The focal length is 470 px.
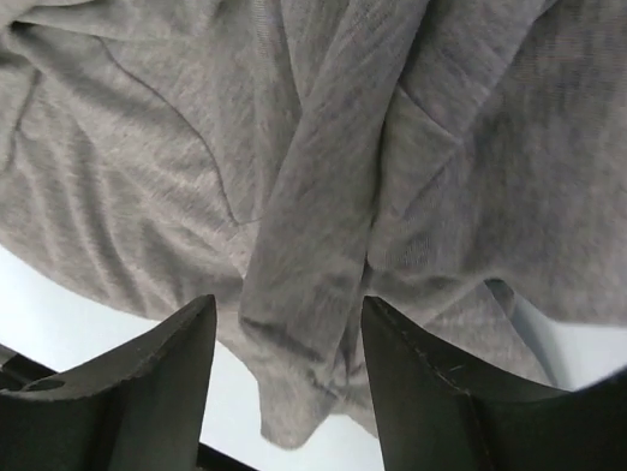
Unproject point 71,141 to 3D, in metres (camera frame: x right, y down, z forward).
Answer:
(-0.121, -0.047, 0.228)

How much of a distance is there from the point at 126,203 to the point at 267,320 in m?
0.106

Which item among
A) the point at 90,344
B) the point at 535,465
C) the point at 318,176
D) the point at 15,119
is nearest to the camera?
the point at 535,465

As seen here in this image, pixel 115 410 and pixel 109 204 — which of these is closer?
pixel 115 410

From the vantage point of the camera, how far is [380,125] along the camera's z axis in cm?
14.5

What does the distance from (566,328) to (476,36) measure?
0.371 feet

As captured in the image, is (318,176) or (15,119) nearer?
(318,176)

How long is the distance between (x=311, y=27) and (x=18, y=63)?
0.508 ft

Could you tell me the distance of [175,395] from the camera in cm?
10.5

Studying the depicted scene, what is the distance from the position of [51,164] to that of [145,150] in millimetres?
75

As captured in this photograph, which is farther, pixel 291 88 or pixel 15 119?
pixel 15 119

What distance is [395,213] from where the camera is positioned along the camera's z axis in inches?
6.25

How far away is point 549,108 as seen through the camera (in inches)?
5.42

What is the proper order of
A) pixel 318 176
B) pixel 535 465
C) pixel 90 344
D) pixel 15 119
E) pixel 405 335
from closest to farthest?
pixel 535 465, pixel 405 335, pixel 318 176, pixel 15 119, pixel 90 344

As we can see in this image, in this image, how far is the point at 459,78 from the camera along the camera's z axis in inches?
5.33

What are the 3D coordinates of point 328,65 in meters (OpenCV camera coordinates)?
(0.004, -0.049, 0.134)

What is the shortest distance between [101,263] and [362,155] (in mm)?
169

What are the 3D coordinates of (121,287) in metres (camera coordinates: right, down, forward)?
(-0.105, 0.029, 0.253)

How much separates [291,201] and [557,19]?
90 millimetres

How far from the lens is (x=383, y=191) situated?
158 mm

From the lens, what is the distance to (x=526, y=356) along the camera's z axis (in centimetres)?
18.6

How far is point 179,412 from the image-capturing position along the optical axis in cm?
10.9

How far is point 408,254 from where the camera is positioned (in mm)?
166
